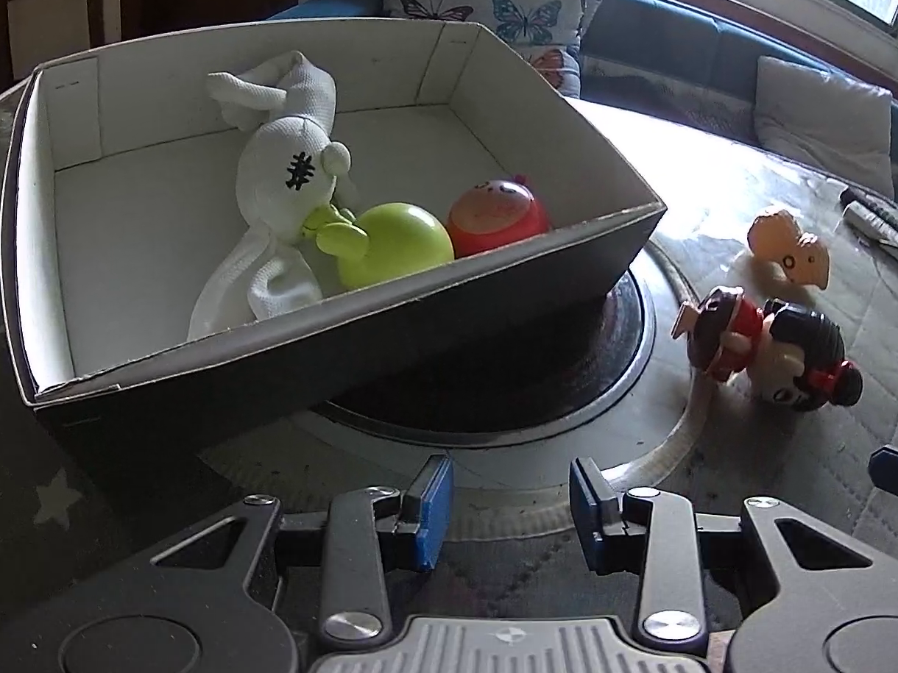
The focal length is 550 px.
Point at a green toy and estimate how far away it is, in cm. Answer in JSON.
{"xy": [397, 240], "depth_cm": 20.7}
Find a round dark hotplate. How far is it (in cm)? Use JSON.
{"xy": [552, 372], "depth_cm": 25.7}
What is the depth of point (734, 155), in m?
0.552
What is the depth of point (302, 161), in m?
0.213
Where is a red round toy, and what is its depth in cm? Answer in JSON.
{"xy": [499, 212], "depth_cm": 24.1}
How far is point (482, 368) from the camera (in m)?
0.248
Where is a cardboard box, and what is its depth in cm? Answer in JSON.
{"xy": [118, 193], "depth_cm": 21.8}
